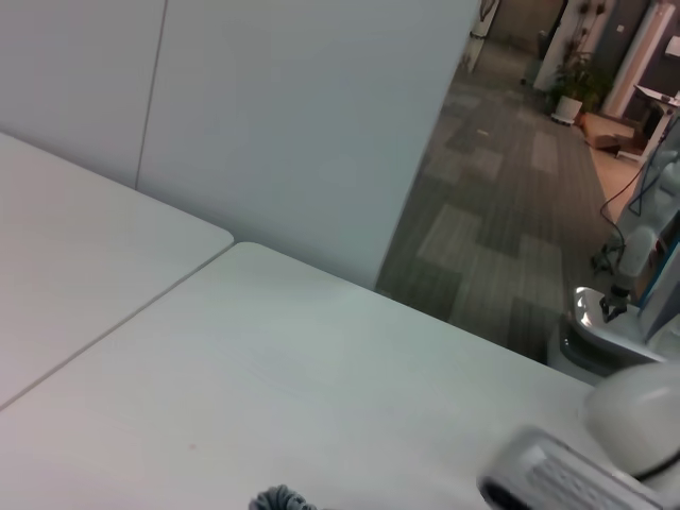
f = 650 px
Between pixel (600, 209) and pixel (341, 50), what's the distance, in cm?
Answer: 383.7 cm
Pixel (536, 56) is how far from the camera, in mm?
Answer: 7315 mm
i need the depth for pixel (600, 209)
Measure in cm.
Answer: 423.4 cm
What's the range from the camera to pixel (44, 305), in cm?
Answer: 65.6 cm
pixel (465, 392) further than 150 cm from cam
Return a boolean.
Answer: False
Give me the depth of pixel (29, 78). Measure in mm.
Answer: 960 mm
